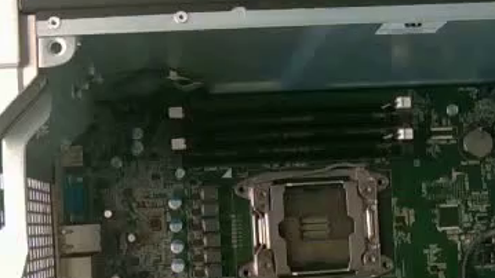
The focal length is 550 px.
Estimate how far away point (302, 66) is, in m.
0.312
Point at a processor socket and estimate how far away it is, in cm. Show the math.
Position in the image: (315, 218)
Endpoints: (254, 230), (377, 223)
Size in the image = √((377 − 254)² + (230 − 223)²) = 123 px
Actual size ≈ 8.2 cm
Depth = focal length × actual size / size in the image = 550 × 8.2 / 123 = 36.7 cm
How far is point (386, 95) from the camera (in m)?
0.363
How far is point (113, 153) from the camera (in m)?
0.361
